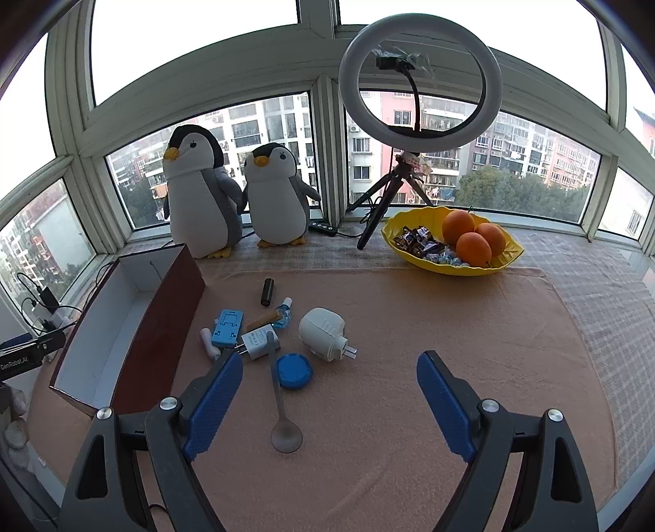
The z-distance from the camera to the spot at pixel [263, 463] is 22.8 centimetres.
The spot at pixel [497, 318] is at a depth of 35.0 centimetres.
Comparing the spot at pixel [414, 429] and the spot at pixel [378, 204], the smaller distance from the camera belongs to the spot at pixel [414, 429].
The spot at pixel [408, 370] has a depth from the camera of 30.8 centimetres.
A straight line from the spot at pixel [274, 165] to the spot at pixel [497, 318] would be 47.6 centimetres long.
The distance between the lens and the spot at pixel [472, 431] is 6.0 centimetres.
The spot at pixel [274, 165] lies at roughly 42.4 centimetres from the camera.
